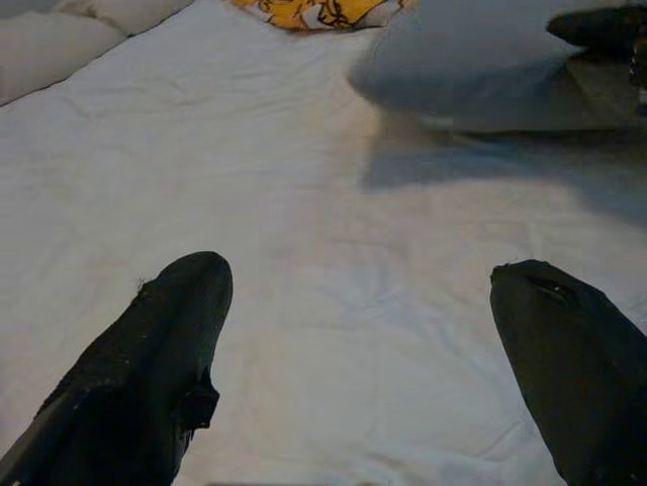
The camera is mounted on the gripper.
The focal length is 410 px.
Measured from the camera, the lifted pillow seen at (475, 57) is 15 inches away.
Measured from the camera, the spot at (482, 391) is 12 inches away.
Measured from the camera, the spot at (169, 41) is 35 inches away.
Measured from the camera, the spot at (208, 467) is 12 inches away.
Measured from the camera, the spot at (201, 50) is 32 inches away.
